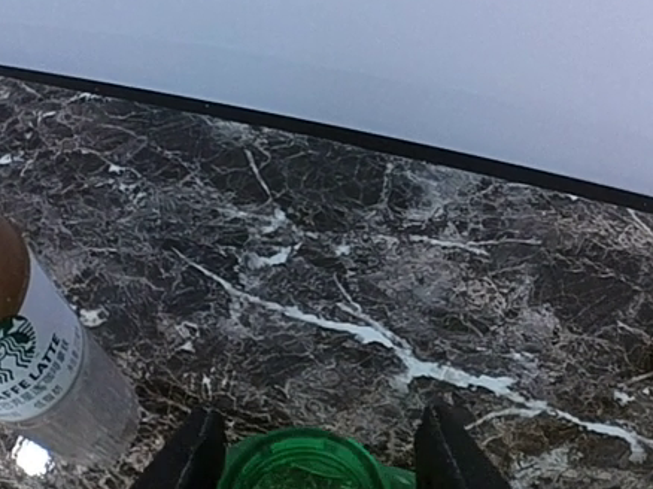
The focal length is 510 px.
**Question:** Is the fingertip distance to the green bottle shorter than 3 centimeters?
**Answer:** Yes

